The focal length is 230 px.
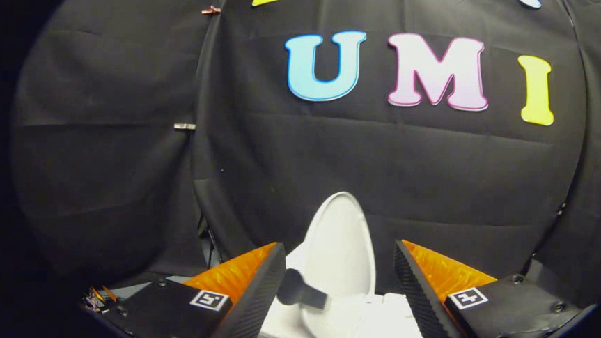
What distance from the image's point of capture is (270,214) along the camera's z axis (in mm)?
967

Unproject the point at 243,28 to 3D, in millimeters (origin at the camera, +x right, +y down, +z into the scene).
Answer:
(-322, -766, 898)

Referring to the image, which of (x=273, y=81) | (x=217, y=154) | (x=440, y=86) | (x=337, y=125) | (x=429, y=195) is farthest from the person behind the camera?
(x=217, y=154)

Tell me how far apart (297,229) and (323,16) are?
100.1cm

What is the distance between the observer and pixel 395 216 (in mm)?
717

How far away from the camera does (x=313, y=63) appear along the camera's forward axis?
0.764 m

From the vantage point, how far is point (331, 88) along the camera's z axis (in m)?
0.747

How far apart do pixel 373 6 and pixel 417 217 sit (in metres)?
0.913

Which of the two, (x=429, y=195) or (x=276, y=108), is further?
(x=276, y=108)

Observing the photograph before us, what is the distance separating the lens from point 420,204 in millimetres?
671

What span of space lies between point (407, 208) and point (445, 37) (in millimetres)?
696

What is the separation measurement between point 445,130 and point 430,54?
0.301 meters

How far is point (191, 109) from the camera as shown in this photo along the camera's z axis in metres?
1.037

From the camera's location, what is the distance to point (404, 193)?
69.0 cm

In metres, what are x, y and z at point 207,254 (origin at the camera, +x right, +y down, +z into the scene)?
(-0.569, 0.571, 1.183)

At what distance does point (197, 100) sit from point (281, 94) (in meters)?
0.505

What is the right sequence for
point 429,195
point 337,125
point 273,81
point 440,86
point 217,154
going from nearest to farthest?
point 440,86 < point 429,195 < point 337,125 < point 273,81 < point 217,154

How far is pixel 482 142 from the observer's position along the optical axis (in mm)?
544

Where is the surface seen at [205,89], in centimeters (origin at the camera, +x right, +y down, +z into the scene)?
(-50.5, -44.2, 103.0)

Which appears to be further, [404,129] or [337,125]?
[337,125]

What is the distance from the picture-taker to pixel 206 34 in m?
0.978

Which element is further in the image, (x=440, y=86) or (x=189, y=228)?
(x=189, y=228)

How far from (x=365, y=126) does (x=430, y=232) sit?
481mm
